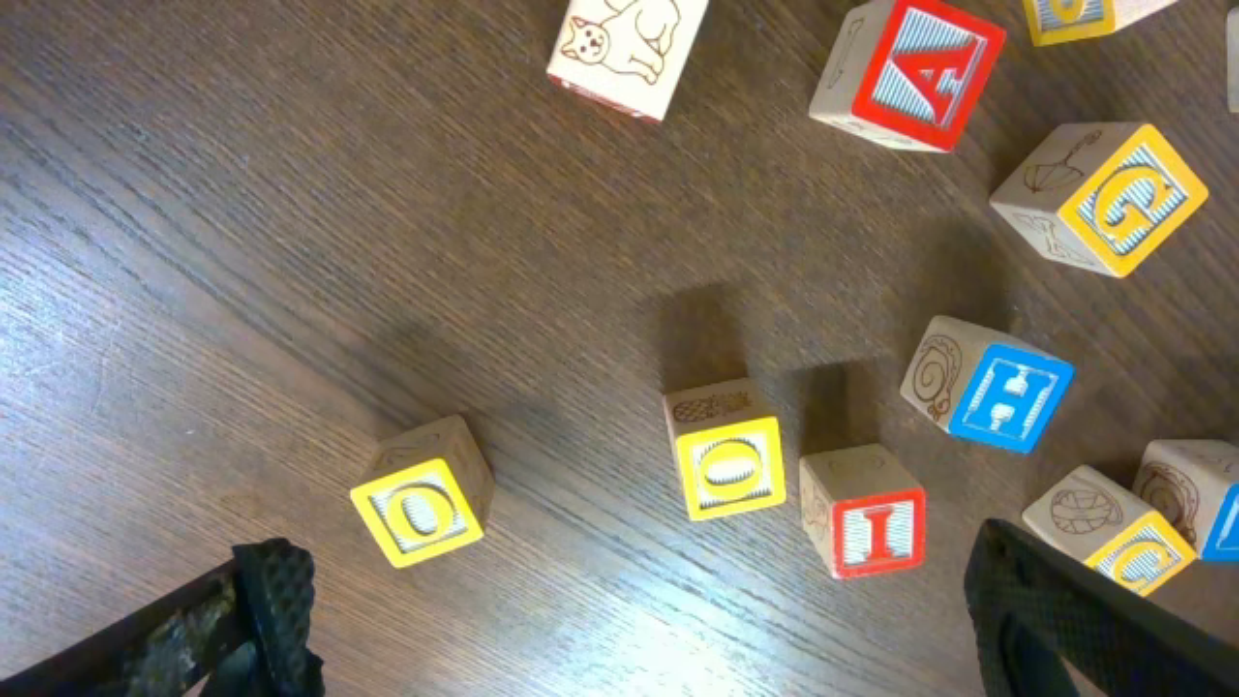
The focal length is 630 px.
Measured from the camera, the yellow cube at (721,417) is 18.8 cm away.
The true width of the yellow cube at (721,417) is 3.1 cm.
